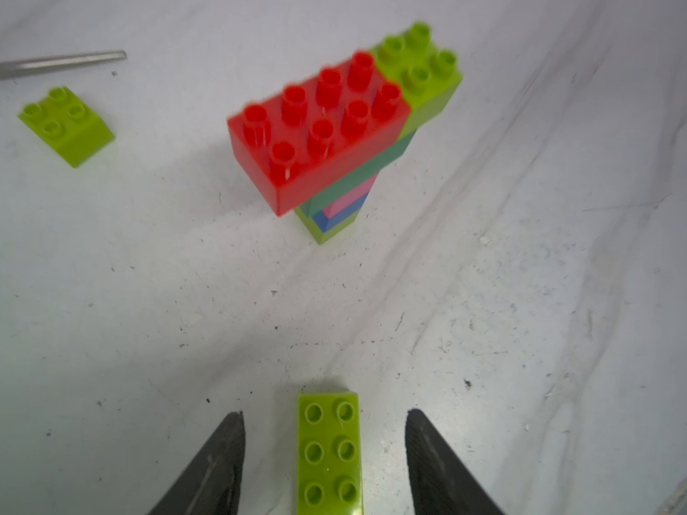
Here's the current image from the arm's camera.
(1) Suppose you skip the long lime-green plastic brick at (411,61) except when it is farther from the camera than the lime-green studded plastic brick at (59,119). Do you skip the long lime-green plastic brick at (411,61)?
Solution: Yes
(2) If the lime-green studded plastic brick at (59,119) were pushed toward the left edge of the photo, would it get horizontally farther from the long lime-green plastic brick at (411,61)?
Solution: Yes
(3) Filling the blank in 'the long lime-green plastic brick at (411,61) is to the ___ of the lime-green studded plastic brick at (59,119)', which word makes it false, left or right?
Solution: Left
